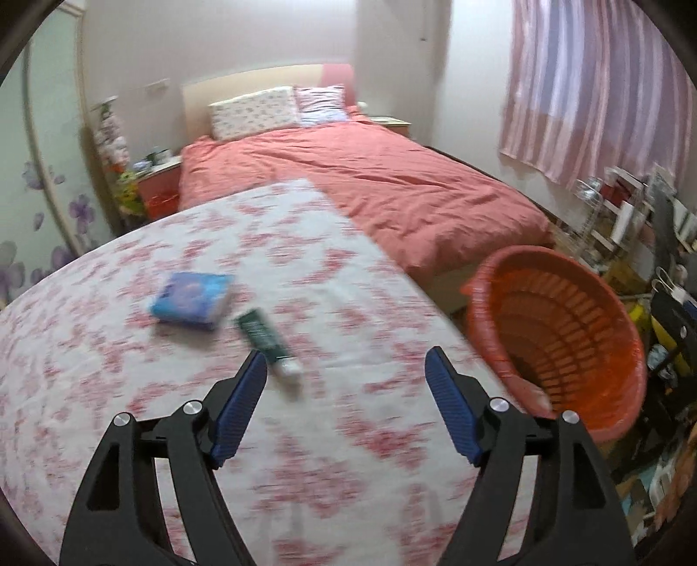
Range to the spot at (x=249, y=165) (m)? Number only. 1.19
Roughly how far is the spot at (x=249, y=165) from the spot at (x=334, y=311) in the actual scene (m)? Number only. 1.25
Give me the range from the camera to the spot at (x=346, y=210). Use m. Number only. 0.84
